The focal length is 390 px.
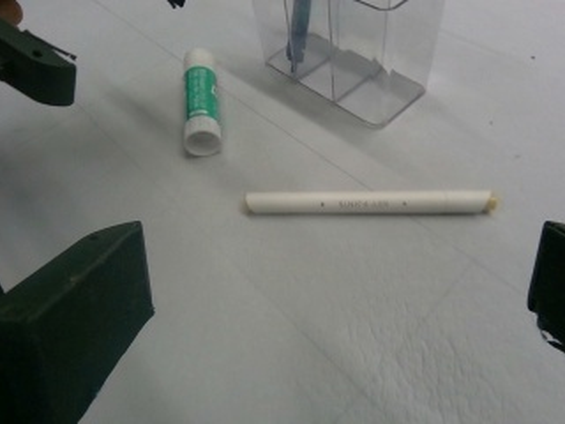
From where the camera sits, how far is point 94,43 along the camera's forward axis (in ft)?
1.247

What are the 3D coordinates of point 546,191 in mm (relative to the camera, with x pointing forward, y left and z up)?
(217, -156, 12)

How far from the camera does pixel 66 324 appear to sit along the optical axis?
0.062 meters

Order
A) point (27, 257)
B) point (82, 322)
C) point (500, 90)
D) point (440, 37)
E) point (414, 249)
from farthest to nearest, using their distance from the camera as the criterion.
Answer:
point (440, 37) > point (500, 90) > point (27, 257) > point (414, 249) > point (82, 322)

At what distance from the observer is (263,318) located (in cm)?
20.2

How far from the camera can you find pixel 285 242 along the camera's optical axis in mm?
226

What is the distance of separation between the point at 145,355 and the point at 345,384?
0.336 ft

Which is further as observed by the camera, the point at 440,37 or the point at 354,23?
the point at 440,37

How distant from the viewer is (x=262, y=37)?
30.3 cm

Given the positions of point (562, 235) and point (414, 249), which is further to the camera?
point (414, 249)

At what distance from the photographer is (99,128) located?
30.9cm

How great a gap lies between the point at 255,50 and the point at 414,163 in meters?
0.182

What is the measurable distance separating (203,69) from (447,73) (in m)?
0.186

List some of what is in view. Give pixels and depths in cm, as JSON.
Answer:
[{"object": "white pen", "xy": [369, 204], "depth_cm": 22.0}]

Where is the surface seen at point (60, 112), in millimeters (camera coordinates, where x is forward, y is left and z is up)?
(326, 183, 83)

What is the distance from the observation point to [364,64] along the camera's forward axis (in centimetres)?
22.9

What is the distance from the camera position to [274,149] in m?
0.269

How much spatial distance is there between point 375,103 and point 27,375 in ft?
0.768
